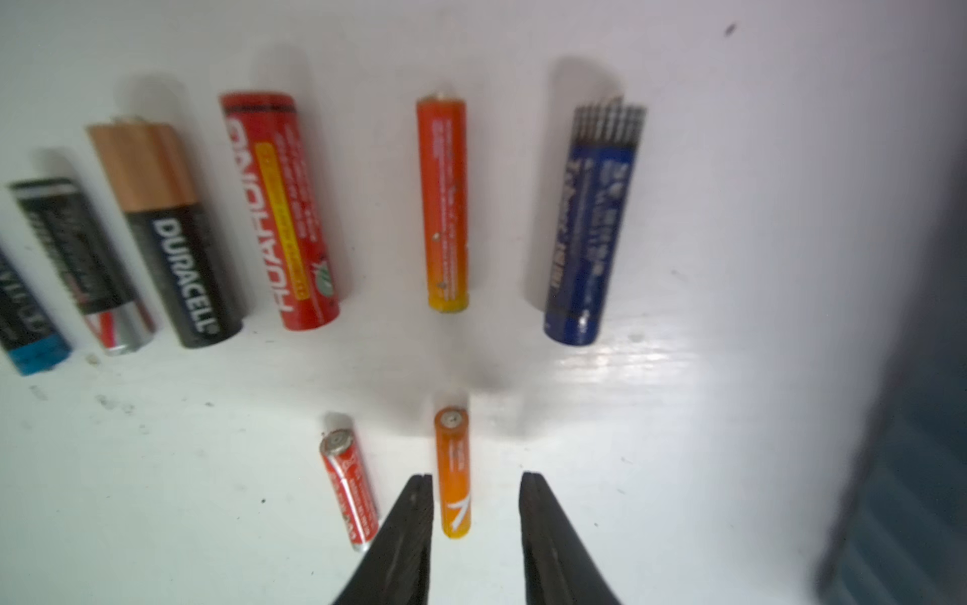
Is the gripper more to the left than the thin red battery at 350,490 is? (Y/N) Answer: N.
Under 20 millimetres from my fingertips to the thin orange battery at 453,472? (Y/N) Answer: Y.
